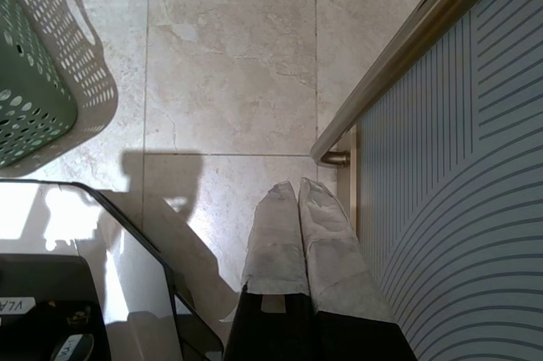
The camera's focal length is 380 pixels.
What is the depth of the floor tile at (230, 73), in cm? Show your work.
Actual size: about 32.2 cm
Edges: (147, 73), (314, 73)
Size in the image = 314 - 147 = 167 px
Depth = focal length * actual size / size in the image = 380 * 32.2 / 167 = 73.3 cm
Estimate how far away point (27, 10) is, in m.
0.734
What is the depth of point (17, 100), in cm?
51.0
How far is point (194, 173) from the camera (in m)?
0.724
